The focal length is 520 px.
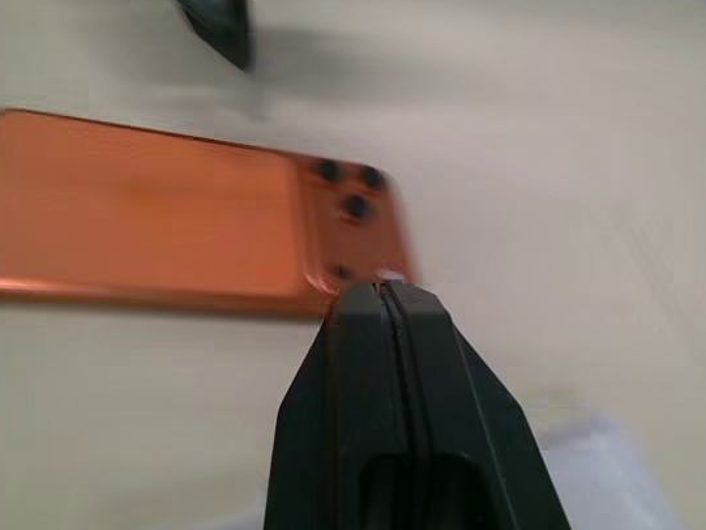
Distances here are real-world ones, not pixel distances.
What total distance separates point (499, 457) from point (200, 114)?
0.665ft

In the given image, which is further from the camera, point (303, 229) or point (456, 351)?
point (303, 229)

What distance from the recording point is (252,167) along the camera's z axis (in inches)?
8.18

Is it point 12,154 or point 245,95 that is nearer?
point 12,154

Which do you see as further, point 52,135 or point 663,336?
point 663,336

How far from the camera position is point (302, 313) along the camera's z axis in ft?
0.600

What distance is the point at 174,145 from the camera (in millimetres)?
199

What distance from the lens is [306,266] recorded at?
188mm

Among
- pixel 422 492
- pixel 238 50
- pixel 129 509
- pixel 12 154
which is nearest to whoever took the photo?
pixel 422 492

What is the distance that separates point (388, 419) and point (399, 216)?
165mm

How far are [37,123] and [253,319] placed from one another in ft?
0.353

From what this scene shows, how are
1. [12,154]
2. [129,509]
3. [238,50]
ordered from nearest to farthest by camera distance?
1. [129,509]
2. [12,154]
3. [238,50]

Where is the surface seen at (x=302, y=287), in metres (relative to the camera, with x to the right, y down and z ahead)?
(-0.018, 0.008, 0.183)

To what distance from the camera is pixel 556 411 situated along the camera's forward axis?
19.4 cm

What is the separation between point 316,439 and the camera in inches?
2.43

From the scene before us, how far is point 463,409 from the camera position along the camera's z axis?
2.50 inches

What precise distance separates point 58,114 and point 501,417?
201mm

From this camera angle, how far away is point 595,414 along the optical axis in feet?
0.656

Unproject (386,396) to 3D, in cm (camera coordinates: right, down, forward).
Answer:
(0.4, 1.6, 6.4)

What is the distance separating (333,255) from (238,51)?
0.351 feet

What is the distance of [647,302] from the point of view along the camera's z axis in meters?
0.257

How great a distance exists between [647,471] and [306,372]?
177 mm

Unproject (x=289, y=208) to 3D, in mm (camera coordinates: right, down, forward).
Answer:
(-25, -22, 202)
